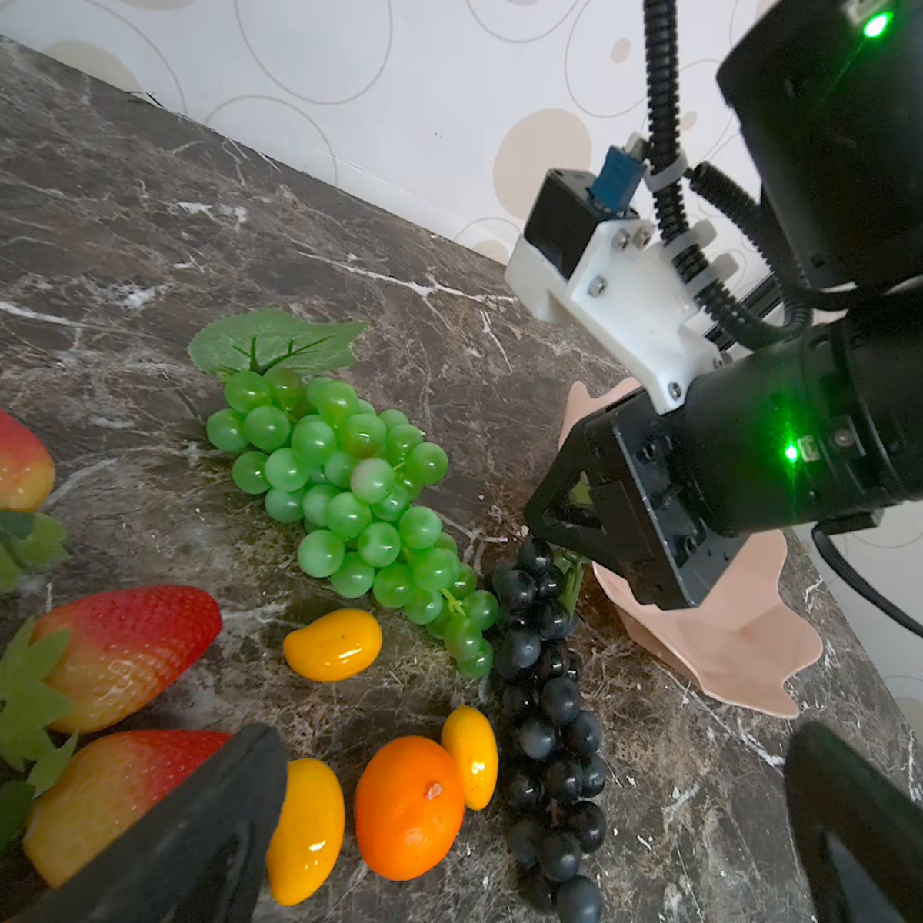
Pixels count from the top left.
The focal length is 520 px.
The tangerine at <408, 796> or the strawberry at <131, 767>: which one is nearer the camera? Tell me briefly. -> The strawberry is closer.
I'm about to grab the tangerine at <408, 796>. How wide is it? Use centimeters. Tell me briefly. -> My estimate is 4.0 cm.
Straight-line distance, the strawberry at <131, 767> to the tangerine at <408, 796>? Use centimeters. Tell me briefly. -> ~8.8 cm
